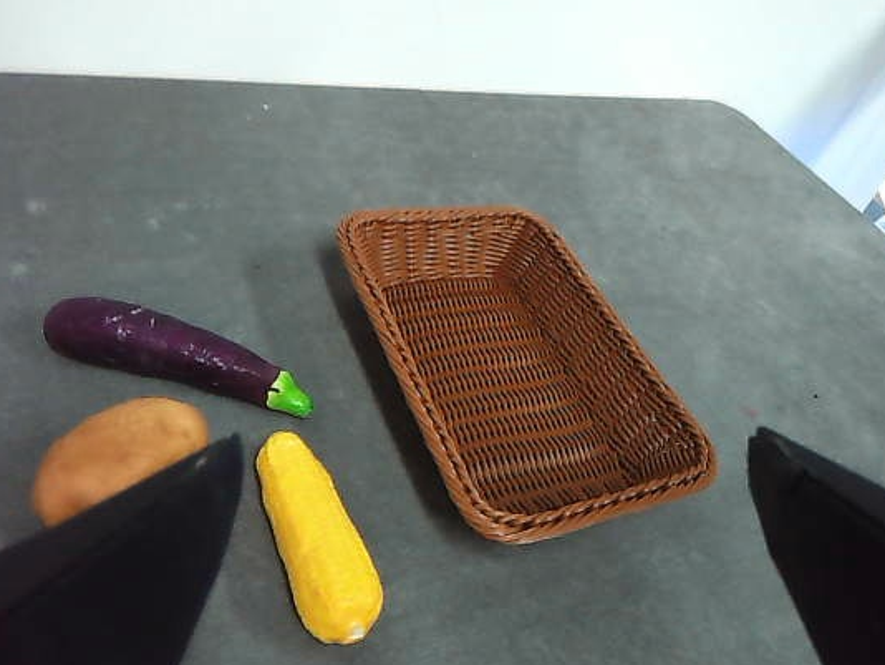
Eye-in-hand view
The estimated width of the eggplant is 0.039 meters.
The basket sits 0.604 meters from the camera.
